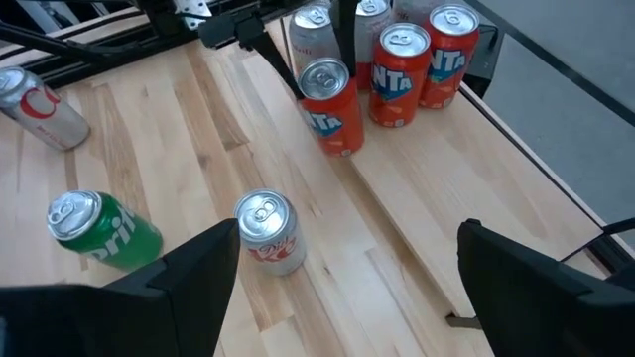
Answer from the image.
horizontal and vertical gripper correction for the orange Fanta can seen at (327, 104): left: 5mm, up: 11mm
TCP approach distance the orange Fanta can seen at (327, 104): 246mm
